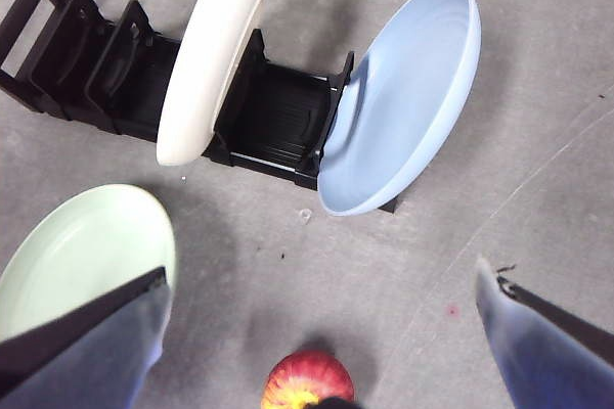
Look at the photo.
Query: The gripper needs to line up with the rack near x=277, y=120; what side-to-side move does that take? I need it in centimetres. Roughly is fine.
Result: left by 5 centimetres
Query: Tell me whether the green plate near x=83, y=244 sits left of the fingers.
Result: yep
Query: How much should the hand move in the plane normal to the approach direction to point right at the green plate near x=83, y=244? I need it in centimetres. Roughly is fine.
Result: left by 23 centimetres; down by 13 centimetres
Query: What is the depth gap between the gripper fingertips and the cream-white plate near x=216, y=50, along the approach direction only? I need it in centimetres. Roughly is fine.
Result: 20 centimetres
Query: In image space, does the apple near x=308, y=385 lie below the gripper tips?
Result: yep
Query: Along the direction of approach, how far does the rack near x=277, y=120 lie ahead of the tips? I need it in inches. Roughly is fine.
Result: 13 inches
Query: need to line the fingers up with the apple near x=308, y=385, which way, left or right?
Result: left
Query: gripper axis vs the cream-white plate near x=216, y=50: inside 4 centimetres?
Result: nope
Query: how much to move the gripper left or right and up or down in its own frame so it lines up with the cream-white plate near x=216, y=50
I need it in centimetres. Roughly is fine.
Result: left by 7 centimetres; up by 5 centimetres
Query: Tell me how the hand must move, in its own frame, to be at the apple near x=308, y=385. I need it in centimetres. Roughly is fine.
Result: left by 1 centimetre; down by 18 centimetres; forward by 14 centimetres
